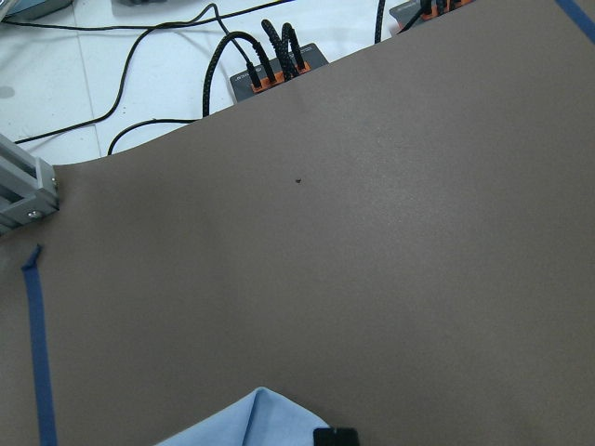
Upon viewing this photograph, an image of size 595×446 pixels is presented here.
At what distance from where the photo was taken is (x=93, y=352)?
0.26m

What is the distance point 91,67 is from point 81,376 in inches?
15.35

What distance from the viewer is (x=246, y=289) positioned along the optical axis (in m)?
0.26

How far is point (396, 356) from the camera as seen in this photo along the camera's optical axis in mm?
226

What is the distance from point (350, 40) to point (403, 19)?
0.185 ft

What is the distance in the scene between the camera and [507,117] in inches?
10.61

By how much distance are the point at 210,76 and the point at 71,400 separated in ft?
0.79

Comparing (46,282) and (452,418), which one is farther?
(46,282)

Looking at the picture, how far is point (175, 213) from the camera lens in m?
0.28

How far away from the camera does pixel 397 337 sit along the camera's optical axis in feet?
0.75

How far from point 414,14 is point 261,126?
0.733 ft

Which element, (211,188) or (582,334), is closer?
(582,334)

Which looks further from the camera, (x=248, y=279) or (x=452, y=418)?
(x=248, y=279)

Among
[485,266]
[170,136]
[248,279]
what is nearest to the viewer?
[485,266]

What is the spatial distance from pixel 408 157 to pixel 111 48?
413 millimetres

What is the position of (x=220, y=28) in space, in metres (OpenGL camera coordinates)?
(-0.089, 0.220, -0.489)

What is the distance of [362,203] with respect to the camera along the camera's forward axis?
26.4cm

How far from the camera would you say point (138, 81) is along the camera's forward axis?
0.48m

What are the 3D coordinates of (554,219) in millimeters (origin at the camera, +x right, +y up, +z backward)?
(143, 1, -240)

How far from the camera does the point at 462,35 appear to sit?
30.0 centimetres

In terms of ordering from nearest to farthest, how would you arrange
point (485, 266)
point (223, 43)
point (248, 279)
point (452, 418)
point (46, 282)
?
point (452, 418) → point (485, 266) → point (248, 279) → point (46, 282) → point (223, 43)

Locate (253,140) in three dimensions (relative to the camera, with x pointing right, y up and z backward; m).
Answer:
(-0.031, 0.056, -0.296)

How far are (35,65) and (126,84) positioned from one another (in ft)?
0.46
